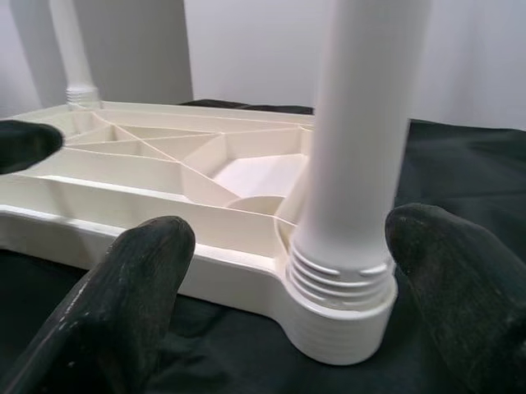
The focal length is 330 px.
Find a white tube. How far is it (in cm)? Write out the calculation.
Pixel: (340, 267)
Edges: (310, 173), (397, 183)
Size in the image = √((397 − 310)² + (183 − 173)²) = 88 px
True size ≈ 3.7 cm
Distance = focal length × true size / size in the image = 330 × 3.7 / 88 = 13.9 cm
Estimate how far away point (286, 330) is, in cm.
18.0
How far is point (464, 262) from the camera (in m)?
0.067
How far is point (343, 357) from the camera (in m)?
0.161
